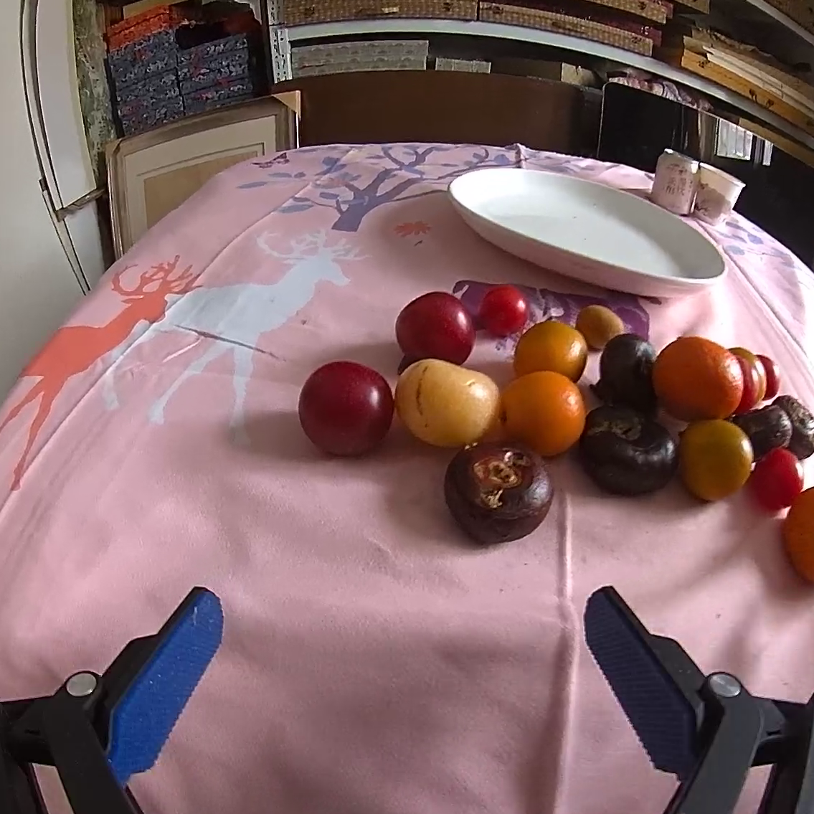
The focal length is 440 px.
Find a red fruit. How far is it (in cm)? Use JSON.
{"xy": [346, 407], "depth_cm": 16.6}
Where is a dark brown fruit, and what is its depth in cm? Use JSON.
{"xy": [498, 487], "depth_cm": 15.2}
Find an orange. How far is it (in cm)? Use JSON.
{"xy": [541, 407], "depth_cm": 17.0}
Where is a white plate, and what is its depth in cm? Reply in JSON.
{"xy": [581, 228], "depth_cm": 34.8}
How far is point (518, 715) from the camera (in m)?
0.11
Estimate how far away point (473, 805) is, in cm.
9.4
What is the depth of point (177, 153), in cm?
93.5
